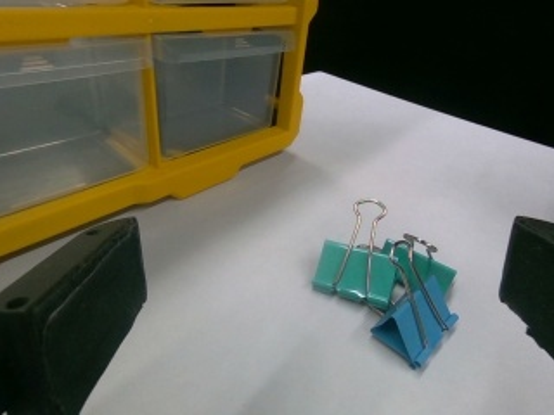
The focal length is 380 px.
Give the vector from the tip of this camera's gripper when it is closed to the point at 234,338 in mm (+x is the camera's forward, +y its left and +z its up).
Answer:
(63, 32, -54)

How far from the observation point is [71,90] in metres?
0.19

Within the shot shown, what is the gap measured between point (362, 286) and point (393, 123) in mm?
289

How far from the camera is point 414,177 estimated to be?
330 mm

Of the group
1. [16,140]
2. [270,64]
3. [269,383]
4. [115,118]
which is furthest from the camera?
[270,64]

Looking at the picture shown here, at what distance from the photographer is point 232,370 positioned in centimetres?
16.3

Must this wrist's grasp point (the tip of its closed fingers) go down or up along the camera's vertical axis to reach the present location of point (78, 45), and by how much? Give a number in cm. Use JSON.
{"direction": "up", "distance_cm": 8.3}

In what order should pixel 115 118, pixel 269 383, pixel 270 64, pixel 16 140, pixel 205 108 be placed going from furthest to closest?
pixel 270 64, pixel 205 108, pixel 115 118, pixel 16 140, pixel 269 383

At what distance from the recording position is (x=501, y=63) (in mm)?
706

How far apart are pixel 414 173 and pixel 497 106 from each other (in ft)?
1.78

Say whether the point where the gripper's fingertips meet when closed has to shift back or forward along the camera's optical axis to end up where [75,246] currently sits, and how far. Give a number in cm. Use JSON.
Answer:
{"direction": "back", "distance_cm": 3.5}

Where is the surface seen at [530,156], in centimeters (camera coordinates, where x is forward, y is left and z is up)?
(39.3, -27.0, 5.4)

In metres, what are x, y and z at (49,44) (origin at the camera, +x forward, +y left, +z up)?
(0.169, 0.102, 0.073)

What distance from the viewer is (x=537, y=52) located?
0.67 meters

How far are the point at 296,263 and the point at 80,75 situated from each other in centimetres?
14.9

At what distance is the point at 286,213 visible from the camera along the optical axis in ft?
0.87

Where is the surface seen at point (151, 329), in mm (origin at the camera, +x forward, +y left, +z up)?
(176, 59, -57)

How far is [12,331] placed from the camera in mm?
56

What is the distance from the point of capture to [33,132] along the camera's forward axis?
188mm

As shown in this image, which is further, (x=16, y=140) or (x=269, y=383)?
(x=16, y=140)

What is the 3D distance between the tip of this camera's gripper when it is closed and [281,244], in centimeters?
12.5

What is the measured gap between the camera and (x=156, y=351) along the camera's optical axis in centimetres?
16.7

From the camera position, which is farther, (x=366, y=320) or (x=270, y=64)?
(x=270, y=64)

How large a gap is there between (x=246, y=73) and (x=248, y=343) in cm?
19.0

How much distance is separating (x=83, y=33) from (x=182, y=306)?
0.14 meters

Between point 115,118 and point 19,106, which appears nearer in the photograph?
point 19,106

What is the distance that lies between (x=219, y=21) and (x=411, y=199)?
0.19 meters
